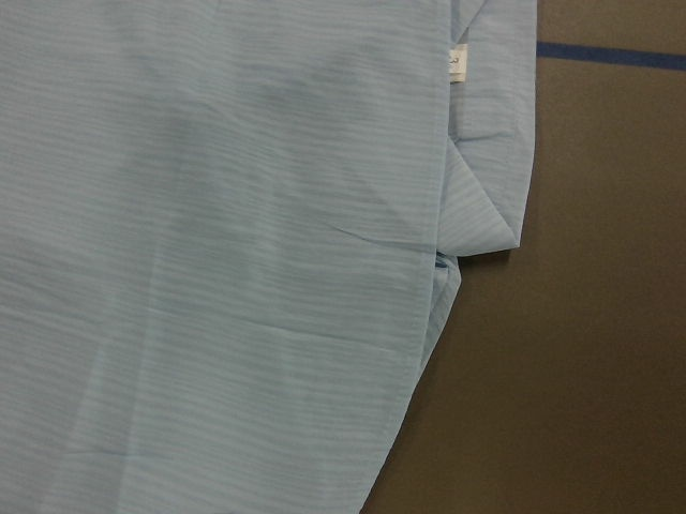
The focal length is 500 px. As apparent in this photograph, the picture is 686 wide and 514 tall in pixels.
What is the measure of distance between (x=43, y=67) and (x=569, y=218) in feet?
1.099

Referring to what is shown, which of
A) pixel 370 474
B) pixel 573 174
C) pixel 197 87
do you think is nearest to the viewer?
pixel 370 474

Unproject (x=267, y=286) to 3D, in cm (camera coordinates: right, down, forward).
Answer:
(-4.3, 1.8, 28.0)

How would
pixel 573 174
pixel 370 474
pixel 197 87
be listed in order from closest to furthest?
pixel 370 474 → pixel 573 174 → pixel 197 87

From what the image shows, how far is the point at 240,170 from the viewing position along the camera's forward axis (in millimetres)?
293

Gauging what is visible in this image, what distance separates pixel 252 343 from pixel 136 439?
81 mm

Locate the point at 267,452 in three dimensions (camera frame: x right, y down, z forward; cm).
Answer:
(-4.1, 10.5, 26.3)

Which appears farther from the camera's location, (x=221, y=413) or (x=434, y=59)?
(x=434, y=59)

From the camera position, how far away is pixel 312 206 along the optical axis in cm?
28.8

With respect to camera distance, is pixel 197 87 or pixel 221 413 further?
pixel 197 87

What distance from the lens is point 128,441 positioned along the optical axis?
268 millimetres

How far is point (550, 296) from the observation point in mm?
271

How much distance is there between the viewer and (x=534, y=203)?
0.281 meters

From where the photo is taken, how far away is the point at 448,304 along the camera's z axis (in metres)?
0.273

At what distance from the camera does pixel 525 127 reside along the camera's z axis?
287 millimetres

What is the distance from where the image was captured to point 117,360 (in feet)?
0.911

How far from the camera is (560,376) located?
0.263 m

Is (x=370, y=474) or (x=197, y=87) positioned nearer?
(x=370, y=474)

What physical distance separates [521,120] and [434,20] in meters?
0.082

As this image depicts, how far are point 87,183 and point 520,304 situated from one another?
263 millimetres

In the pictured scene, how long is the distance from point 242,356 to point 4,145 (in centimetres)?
20.2

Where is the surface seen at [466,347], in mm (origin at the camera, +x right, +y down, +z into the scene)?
(66, 50, 269)

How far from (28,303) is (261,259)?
138mm
